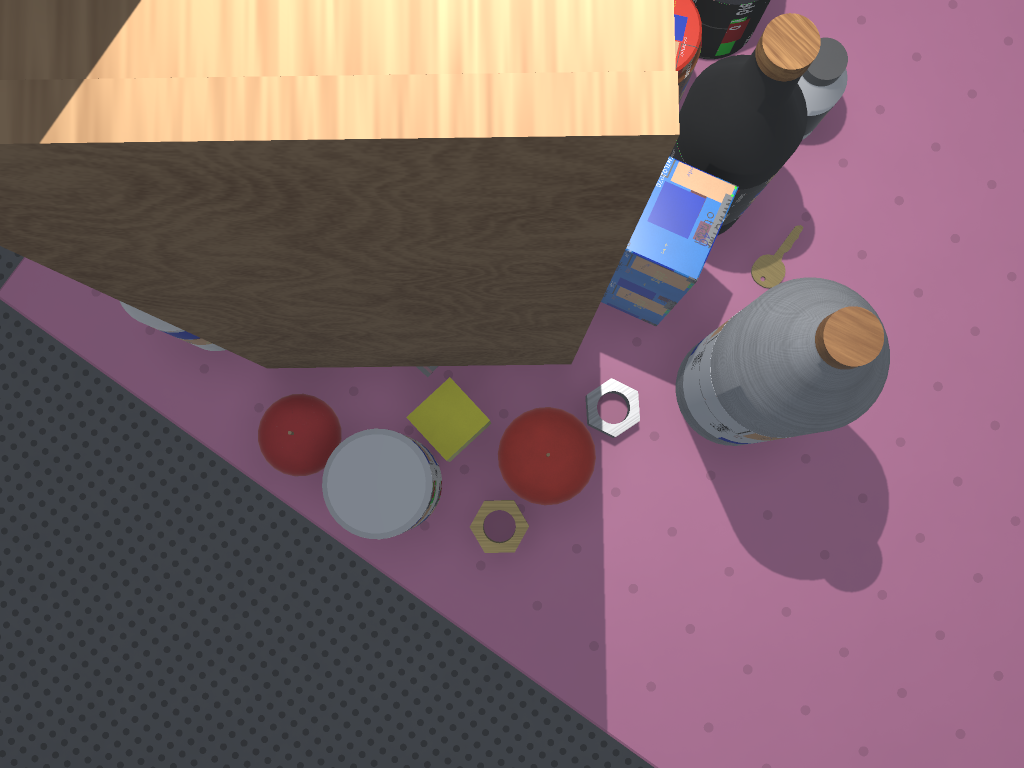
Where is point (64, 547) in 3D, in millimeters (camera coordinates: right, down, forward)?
(-650, 237, 1630)

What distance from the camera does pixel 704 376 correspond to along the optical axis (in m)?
0.732

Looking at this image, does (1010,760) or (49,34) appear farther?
(1010,760)

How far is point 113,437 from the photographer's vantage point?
1644mm

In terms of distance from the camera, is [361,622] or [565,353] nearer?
[565,353]

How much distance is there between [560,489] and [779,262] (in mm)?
251

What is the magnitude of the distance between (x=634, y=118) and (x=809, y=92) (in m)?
0.542

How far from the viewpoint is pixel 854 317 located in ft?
1.821

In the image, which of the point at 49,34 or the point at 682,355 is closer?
the point at 49,34

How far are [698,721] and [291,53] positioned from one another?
673mm

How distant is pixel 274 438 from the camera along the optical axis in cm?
80.8

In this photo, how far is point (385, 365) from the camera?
856 millimetres

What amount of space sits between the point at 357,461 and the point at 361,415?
0.117m

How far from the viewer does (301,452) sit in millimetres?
807

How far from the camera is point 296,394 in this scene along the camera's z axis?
830 mm

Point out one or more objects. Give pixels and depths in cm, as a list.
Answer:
- bottle (749, 111): 64.2 cm
- can (381, 483): 74.9 cm

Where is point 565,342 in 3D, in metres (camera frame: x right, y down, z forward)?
(0.035, -0.027, 0.729)

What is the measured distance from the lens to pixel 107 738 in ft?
5.269
